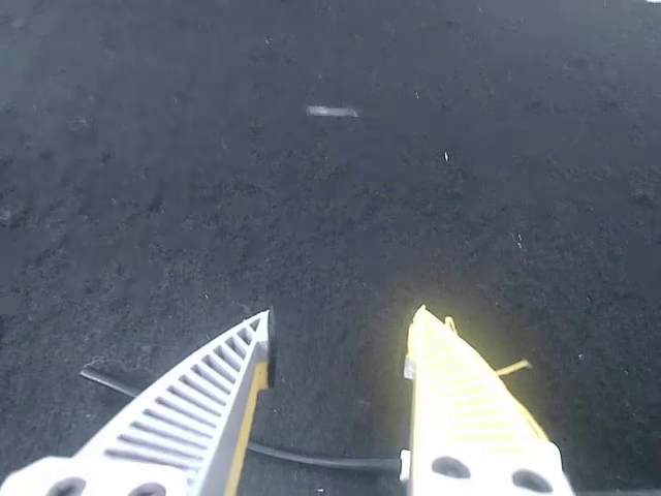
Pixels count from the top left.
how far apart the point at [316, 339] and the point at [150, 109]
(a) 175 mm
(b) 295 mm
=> a
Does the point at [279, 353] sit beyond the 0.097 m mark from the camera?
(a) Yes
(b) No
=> a
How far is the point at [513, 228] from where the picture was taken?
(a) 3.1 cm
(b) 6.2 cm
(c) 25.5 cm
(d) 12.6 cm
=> c
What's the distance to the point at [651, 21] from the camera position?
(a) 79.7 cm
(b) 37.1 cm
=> b
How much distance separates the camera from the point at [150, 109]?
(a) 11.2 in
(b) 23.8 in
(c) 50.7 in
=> a
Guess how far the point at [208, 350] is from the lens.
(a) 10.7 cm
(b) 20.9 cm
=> a
